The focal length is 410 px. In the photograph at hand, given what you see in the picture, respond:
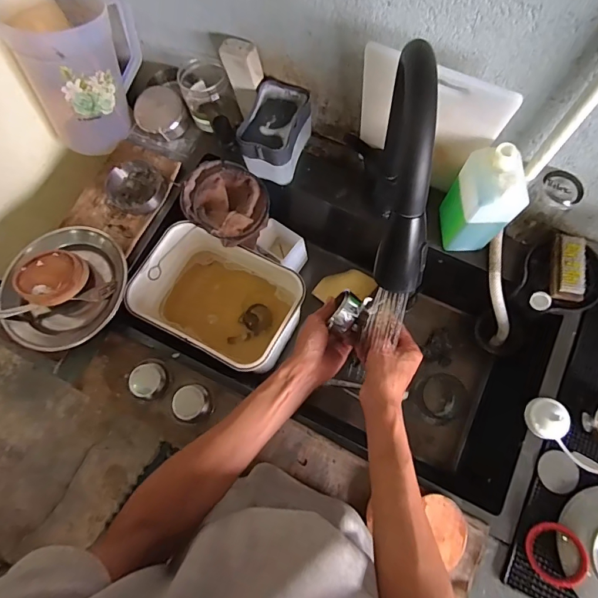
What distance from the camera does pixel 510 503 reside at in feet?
1.99

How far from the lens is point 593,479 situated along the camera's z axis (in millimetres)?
593

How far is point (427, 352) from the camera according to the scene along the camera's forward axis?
2.851 feet

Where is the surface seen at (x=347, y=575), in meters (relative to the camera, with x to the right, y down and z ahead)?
(0.050, 0.278, 0.425)

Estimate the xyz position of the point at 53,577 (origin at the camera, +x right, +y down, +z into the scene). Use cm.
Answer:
(-18.9, 21.5, 33.8)

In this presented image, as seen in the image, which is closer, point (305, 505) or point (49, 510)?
point (305, 505)

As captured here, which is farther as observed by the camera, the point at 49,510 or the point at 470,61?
the point at 49,510

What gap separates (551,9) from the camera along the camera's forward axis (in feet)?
1.26

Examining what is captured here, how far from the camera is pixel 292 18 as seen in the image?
545mm

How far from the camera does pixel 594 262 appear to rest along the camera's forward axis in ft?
2.06

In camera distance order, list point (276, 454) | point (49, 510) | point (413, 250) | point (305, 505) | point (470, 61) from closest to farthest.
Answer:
point (413, 250) < point (470, 61) < point (305, 505) < point (276, 454) < point (49, 510)

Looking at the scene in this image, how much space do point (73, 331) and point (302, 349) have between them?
40.1 centimetres

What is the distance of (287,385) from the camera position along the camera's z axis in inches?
21.95

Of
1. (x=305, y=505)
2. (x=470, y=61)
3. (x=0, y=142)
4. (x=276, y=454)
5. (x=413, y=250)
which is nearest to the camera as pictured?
(x=413, y=250)

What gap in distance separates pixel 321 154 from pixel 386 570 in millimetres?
658

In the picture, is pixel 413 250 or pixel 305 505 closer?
pixel 413 250

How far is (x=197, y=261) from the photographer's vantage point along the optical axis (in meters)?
0.86

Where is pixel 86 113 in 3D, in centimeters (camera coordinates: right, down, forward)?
(-37.5, -33.1, 71.9)

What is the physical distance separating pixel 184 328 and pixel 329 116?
50.5cm

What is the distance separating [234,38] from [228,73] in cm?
5.9

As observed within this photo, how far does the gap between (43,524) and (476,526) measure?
1680 mm

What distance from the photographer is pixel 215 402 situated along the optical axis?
660 millimetres

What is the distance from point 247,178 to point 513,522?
701 millimetres
